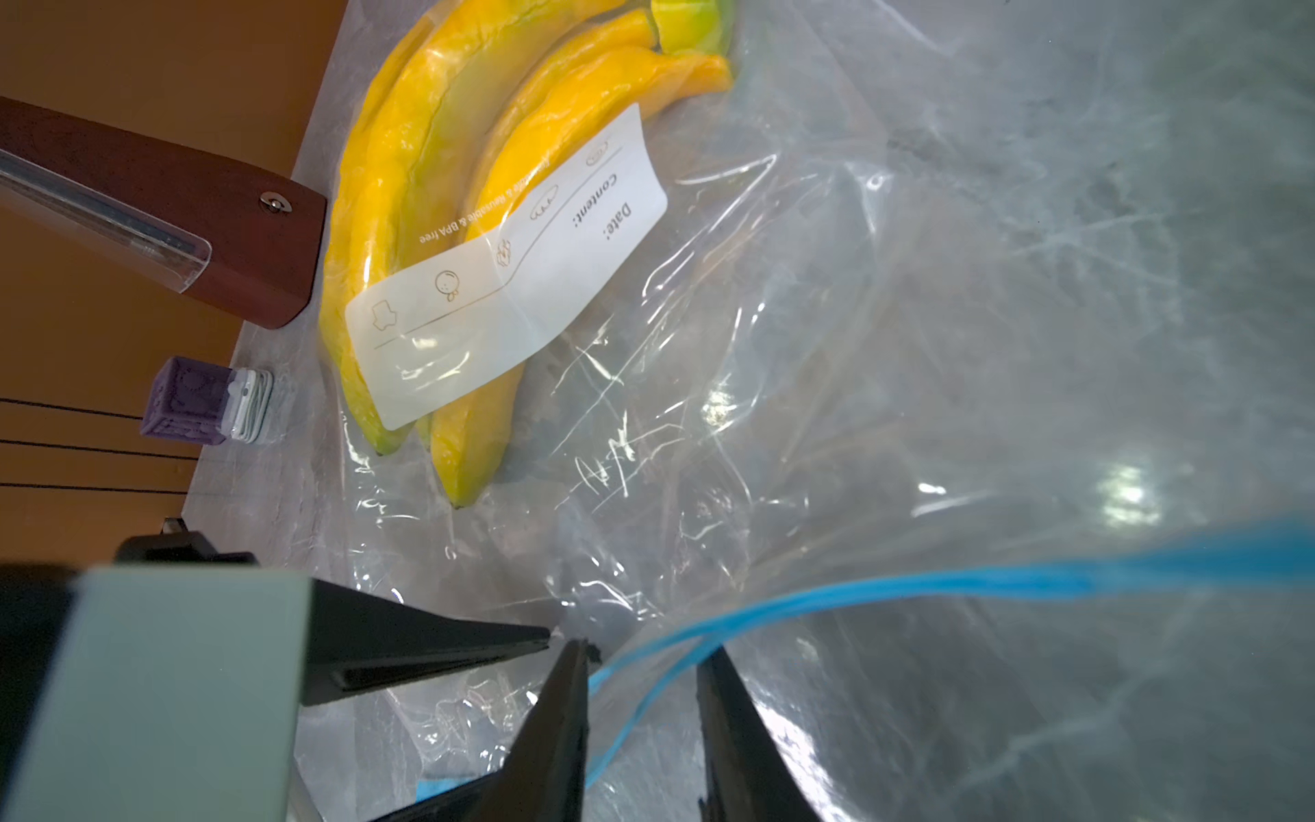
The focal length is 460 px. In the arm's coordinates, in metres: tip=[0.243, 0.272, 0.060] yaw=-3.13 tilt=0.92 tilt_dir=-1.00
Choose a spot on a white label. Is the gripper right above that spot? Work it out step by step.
White label: at (459, 318)
Spot straight below the gripper: (740, 631)
Gap right in the picture ≈ -0.079 m
Gap up in the picture ≈ 0.093 m
Picture right, in the arm's axes = (cos(yaw), sin(yaw)) = (cos(-3.13), sin(-3.13)) = (-1.000, -0.012)
Picture up, in the arm's axes = (-sin(yaw), cos(yaw)) = (0.012, -1.000)
Move = gap right · picture right + gap up · picture up = -0.079 · (-1.000, -0.012) + 0.093 · (0.012, -1.000) = (0.080, -0.092) m
Target = tip + move = (0.243, 0.272) + (0.080, -0.092) = (0.323, 0.180) m
Length of the move = √(0.080² + (-0.092)²) = 0.122 m
Lined up (within 0.02 m)? 0.122 ≥ 0.02, so no
